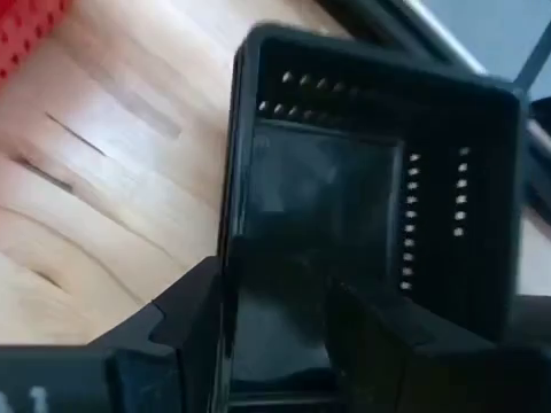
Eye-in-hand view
Prompt: In the gripper's own frame, what is the left/right and up/down move toward the black basket at [379, 172] in cm?
Response: right 5.4, up 1.4

Prompt: 3 cm forward along the gripper axis — would that still leave it short of the black basket at [379, 172]? Yes or no?
Response: yes

